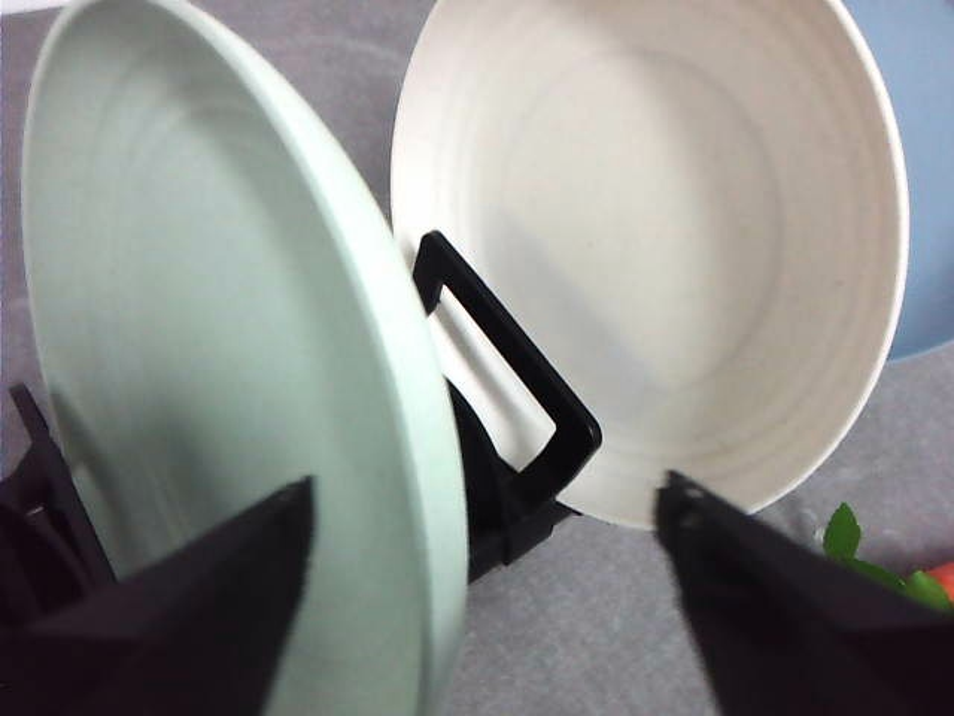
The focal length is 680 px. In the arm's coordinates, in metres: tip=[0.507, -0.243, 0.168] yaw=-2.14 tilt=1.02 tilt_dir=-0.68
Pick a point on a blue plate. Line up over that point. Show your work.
Blue plate: at (910, 36)
Where the gripper would land: (419, 681)
Gap right in the picture ≈ 0.189 m
Gap up in the picture ≈ 0.231 m
Picture right, in the arm's axes = (cos(yaw), sin(yaw)) = (cos(-2.14), sin(-2.14)) = (-0.539, -0.842)
Picture up, in the arm's axes = (-sin(yaw), cos(yaw)) = (0.842, -0.539)
Move = gap right × picture right + gap up × picture up = 0.189 × (-0.539, -0.842) + 0.231 × (0.842, -0.539) = (0.093, -0.284) m
Goal = tip + move = (0.507, -0.243) + (0.093, -0.284) = (0.600, -0.527) m
Length of the move = √(0.093² + (-0.284)²) = 0.299 m
Lined up to begin with (within 0.02 m)? 0.299 ≥ 0.02, so no
